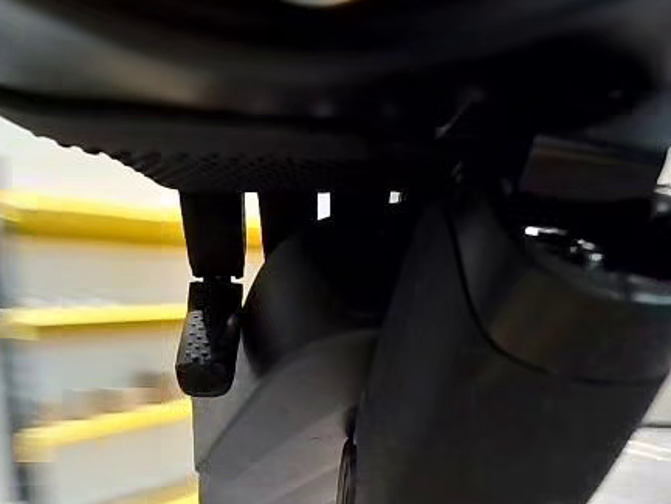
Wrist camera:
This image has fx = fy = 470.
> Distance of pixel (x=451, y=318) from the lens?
6.0 cm
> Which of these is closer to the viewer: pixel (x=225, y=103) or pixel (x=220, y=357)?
pixel (x=225, y=103)
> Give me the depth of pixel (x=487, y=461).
6.5 cm
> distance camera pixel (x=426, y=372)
6.6 cm
